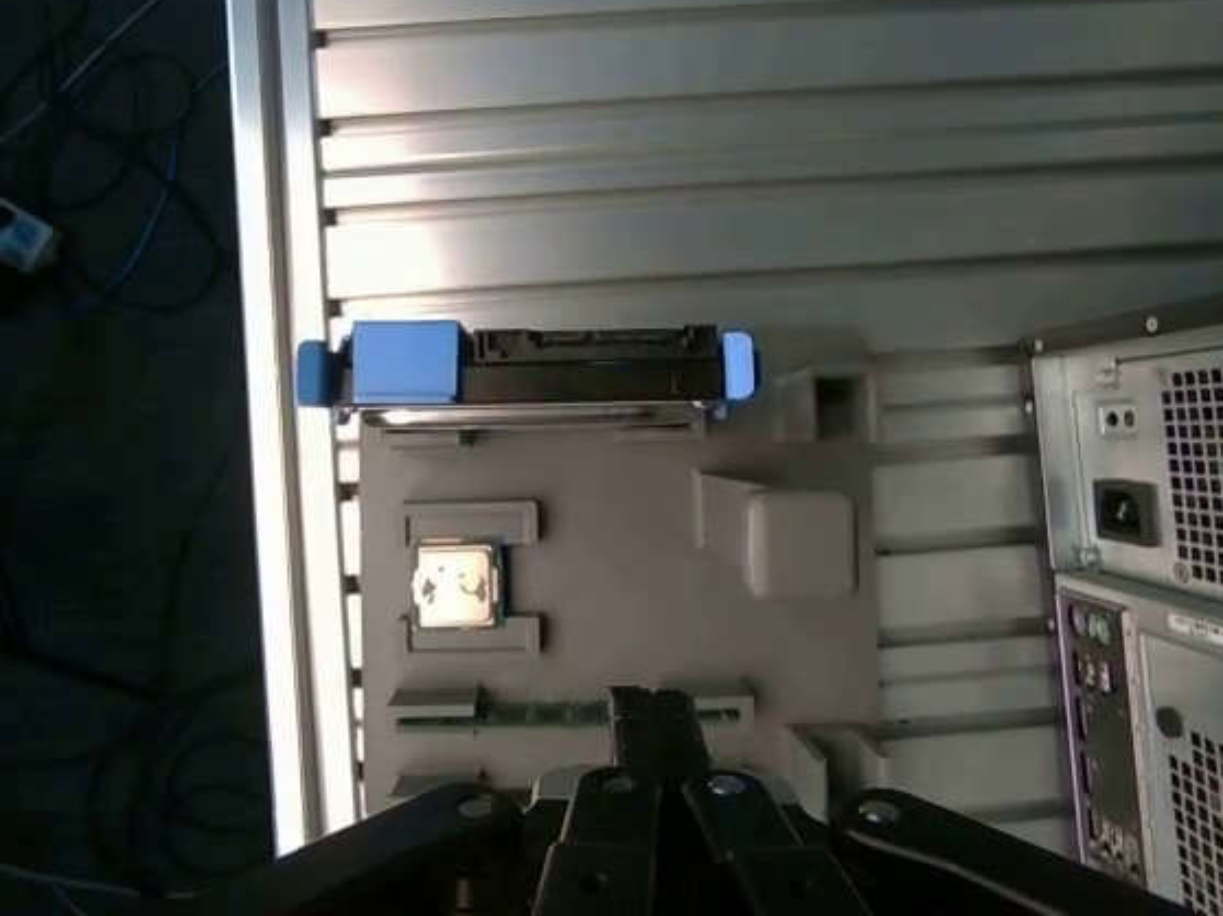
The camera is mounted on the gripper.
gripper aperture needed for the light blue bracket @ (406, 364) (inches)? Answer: Around 1.1in across.
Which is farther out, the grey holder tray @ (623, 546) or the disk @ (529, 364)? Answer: the grey holder tray
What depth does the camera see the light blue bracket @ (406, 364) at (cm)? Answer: About 21.4cm.
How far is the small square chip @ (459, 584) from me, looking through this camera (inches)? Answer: The camera is 13.9in from the small square chip @ (459, 584).
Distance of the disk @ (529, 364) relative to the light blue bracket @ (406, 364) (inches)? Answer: Estimated: 1.2in.
